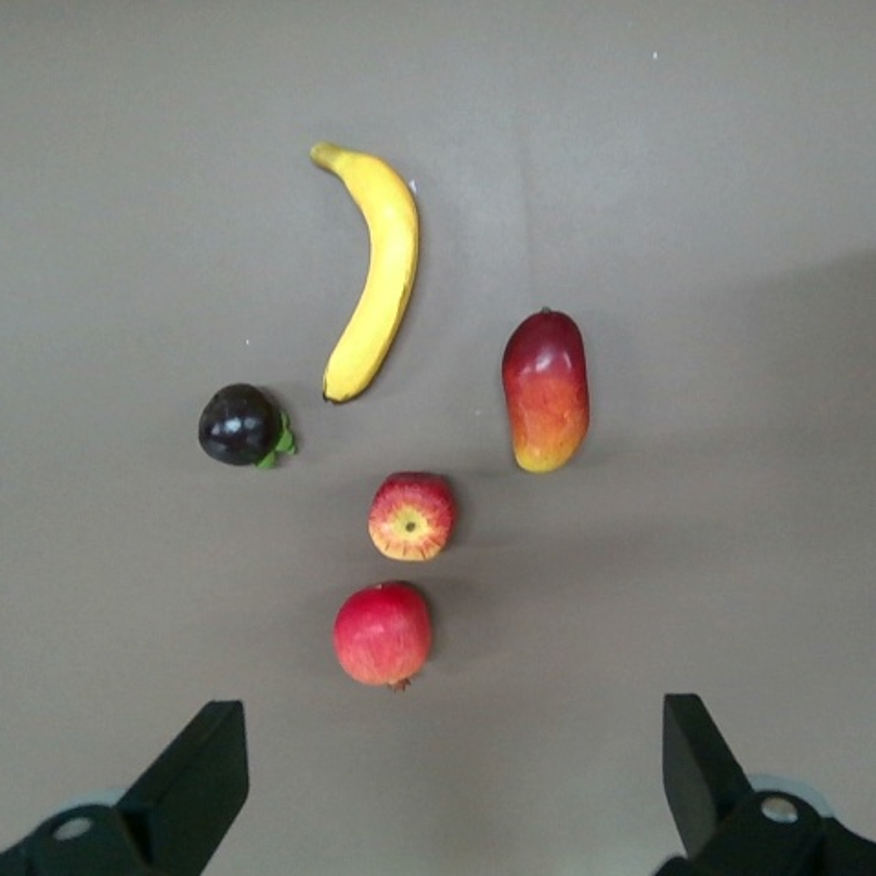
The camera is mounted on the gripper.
Question: which way does the banana move in the image to get to the apple, up or down?
Answer: Down.

Question: In the photo, does the apple sit to the right or to the left of the fingertips?
Answer: Left.

Question: which way do i move the gripper sideways to get away from the banana?
Answer: Right.

